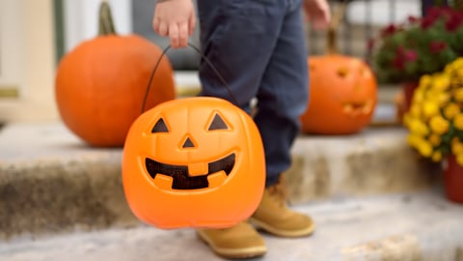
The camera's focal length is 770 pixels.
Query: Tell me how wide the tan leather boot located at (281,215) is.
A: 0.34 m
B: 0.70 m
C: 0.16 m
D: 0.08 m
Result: D
